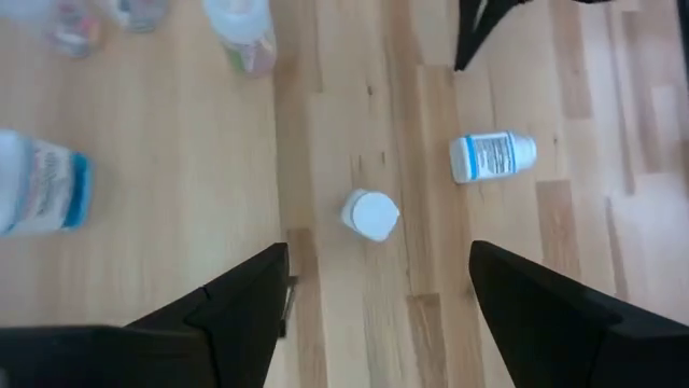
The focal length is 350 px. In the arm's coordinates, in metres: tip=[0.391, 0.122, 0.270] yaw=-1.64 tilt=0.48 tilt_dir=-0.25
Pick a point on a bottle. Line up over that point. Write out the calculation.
Bottle: pixel (489, 155)
Spot straight below the gripper: (333, 247)
Offset right in the picture ≈ 0.161 m
Offset up in the picture ≈ 0.096 m
Picture right, in the arm's axes = (cos(yaw), sin(yaw)) = (cos(-1.64), sin(-1.64)) = (-0.069, -0.998)
Picture up, in the arm's axes = (-sin(yaw), cos(yaw)) = (0.998, -0.069)
Move = offset right · picture right + offset up · picture up = 0.161 · (-0.069, -0.998) + 0.096 · (0.998, -0.069) = (0.085, -0.167) m
Goal = tip + move = (0.391, 0.122) + (0.085, -0.167) = (0.476, -0.045) m
Distance to move = √(0.085² + (-0.167)²) = 0.187 m
Lined up before moving (within 0.02 m)? 0.187 ≥ 0.02, so no
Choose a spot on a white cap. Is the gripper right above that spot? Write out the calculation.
White cap: pixel (369, 211)
Spot straight below the gripper: (333, 247)
Offset right in the picture ≈ 0.026 m
Offset up in the picture ≈ 0.032 m
Picture right, in the arm's axes = (cos(yaw), sin(yaw)) = (cos(-1.64), sin(-1.64)) = (-0.069, -0.998)
Picture up, in the arm's axes = (-sin(yaw), cos(yaw)) = (0.998, -0.069)
Move = offset right · picture right + offset up · picture up = 0.026 · (-0.069, -0.998) + 0.032 · (0.998, -0.069) = (0.030, -0.028) m
Goal = tip + move = (0.391, 0.122) + (0.030, -0.028) = (0.421, 0.094) m
Distance to move = √(0.030² + (-0.028)²) = 0.041 m
Lined up (within 0.02 m)? 0.041 ≥ 0.02, so no
